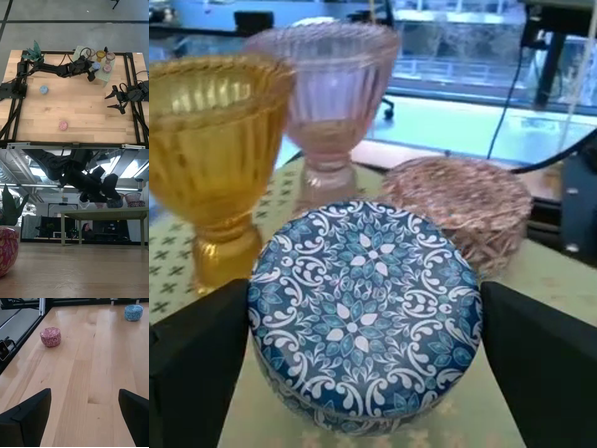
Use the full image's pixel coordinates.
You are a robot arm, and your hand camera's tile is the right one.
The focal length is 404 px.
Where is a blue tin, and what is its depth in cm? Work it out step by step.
Pixel: (362, 310)
Edge pixels: (249, 317), (482, 317)
Size in pixels = 482 - 249 = 233 px
Physical size ≈ 5.7 cm
Distance = focal length × physical size / size in pixels = 404 × 5.7 / 233 = 9.9 cm
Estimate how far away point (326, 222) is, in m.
0.114
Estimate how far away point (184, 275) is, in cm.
18.9
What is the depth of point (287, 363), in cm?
9.1
